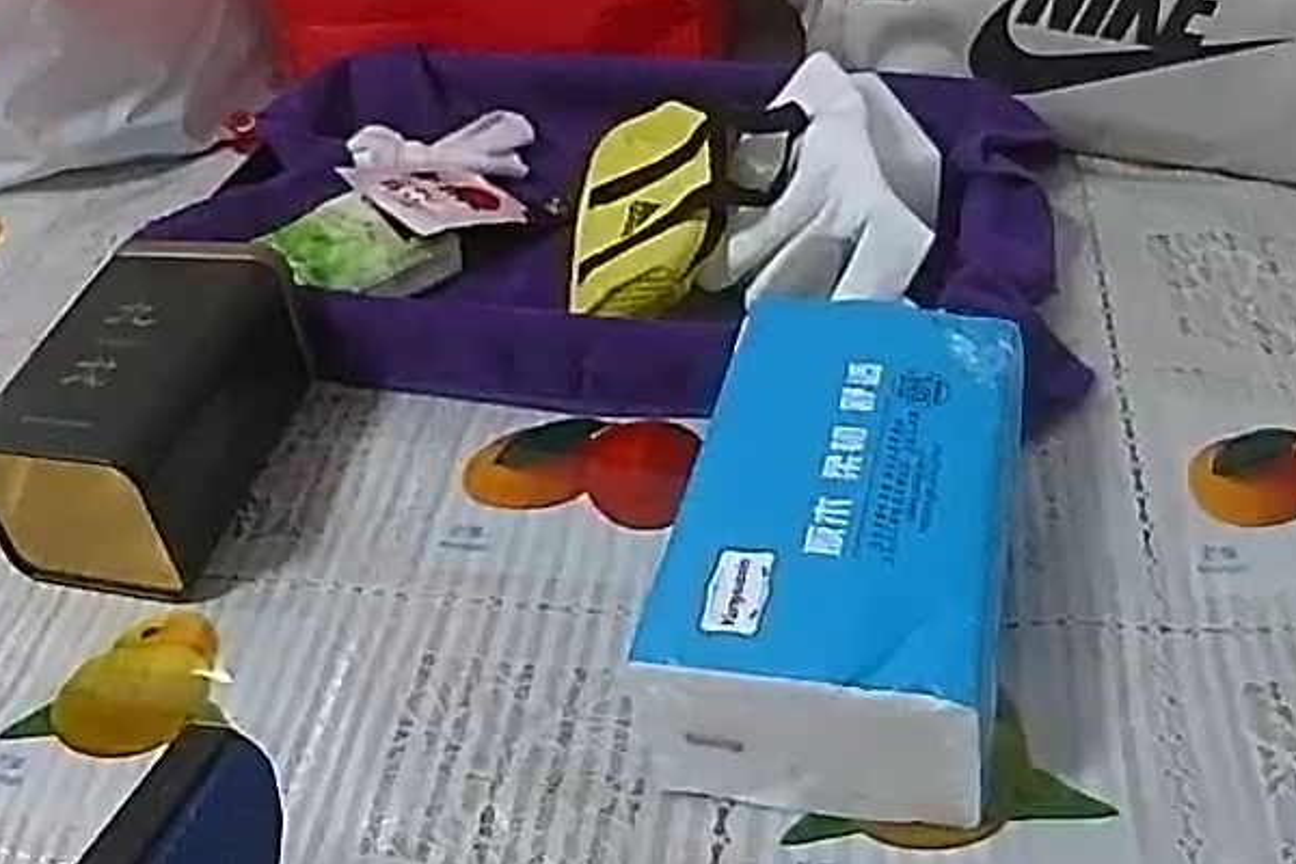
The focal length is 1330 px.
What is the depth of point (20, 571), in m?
0.416
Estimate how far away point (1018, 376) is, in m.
0.405
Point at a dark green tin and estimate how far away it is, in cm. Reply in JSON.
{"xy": [139, 417], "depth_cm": 38.4}
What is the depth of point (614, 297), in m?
0.481
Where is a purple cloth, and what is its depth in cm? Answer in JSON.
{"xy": [1001, 240], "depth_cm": 50.2}
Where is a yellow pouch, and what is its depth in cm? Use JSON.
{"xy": [651, 201], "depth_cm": 51.5}
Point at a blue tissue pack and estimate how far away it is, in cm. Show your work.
Position in the image: (841, 525)
Opposite edges: (666, 542), (1010, 575)
Apparent span = sqrt((1010 - 666)^2 + (575 - 542)^2) = 346 px
Physical span: about 9.0 cm
Distance from the camera = focal length * physical span / apparent span = 1330 * 9.0 / 346 = 34.6 cm
